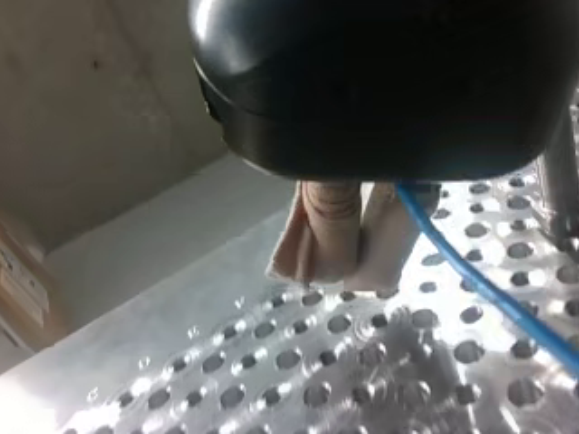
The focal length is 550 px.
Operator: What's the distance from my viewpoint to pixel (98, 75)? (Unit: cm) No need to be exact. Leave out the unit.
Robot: 213
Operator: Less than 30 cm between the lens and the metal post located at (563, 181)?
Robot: Yes.
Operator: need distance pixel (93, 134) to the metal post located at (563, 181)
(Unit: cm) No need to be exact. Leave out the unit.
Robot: 221
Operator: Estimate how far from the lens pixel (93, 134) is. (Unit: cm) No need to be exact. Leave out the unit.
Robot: 219
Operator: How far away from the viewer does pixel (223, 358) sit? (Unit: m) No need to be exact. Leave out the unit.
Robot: 0.19
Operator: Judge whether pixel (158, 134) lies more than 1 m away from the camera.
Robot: Yes.
